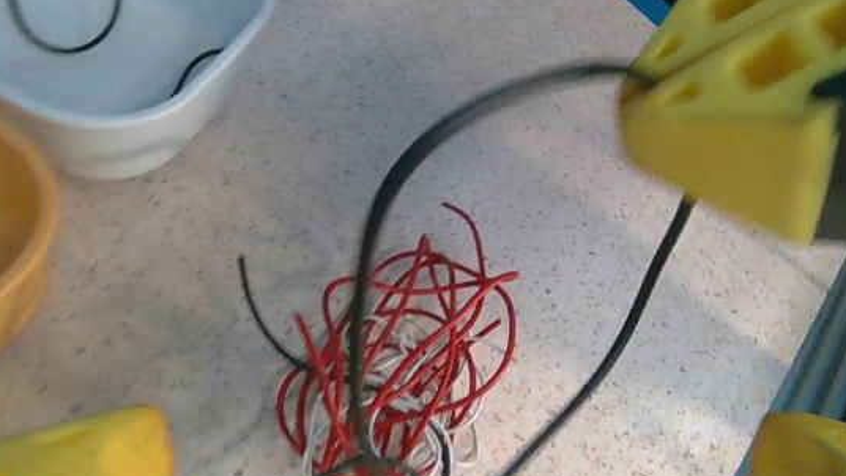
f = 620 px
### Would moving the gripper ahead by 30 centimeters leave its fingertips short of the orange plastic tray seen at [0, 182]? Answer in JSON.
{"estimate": false}

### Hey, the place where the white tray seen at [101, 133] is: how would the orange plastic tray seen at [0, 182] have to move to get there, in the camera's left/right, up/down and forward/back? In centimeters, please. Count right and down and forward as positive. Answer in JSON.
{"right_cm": 4, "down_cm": -2, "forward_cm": 0}

